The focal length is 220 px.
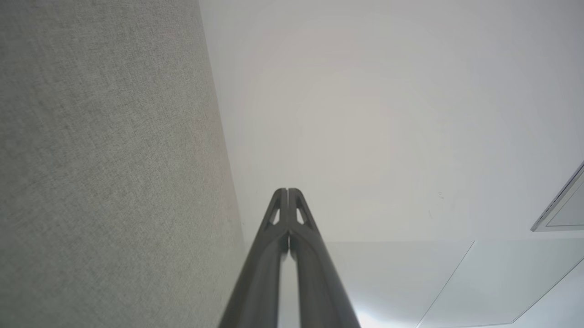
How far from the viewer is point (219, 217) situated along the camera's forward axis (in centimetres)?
33.6

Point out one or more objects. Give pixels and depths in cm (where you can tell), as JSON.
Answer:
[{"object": "framed panel", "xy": [561, 205]}, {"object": "grey table fabric", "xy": [105, 159], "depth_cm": 15.6}]

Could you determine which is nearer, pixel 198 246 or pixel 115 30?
pixel 115 30

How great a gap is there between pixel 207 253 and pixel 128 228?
0.137 m

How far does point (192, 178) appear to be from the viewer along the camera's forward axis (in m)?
0.266

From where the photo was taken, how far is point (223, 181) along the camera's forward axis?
367 mm

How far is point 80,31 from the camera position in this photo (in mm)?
137

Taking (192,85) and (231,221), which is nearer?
(192,85)

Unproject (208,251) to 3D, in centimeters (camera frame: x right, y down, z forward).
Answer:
(-11.0, 12.6, 29.2)

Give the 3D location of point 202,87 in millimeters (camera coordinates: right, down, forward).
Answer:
(-126, -98, 313)

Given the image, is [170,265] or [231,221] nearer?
[170,265]

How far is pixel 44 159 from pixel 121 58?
94mm

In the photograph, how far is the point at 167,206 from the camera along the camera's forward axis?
21.8cm

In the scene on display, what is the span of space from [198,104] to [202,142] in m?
0.051

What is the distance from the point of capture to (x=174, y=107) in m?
0.238

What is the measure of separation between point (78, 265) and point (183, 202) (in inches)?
4.33

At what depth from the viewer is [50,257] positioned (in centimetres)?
12.1

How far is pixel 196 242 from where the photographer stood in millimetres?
266
